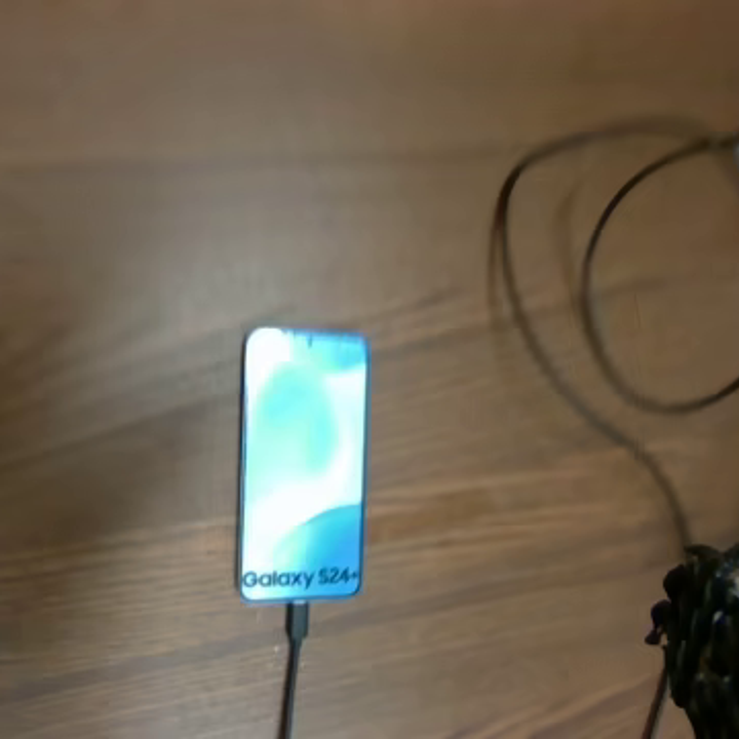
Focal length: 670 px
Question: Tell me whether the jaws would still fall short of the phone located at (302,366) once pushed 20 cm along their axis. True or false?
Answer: true

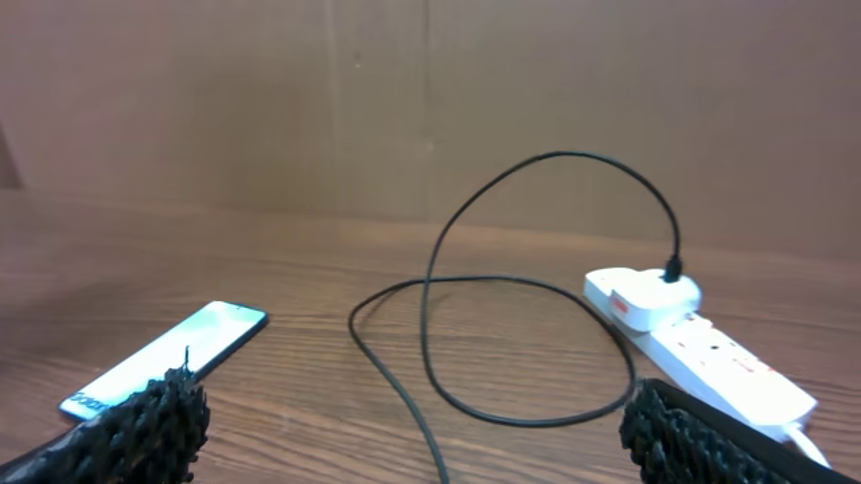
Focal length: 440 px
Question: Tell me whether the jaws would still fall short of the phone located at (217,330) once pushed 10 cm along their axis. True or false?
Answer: true

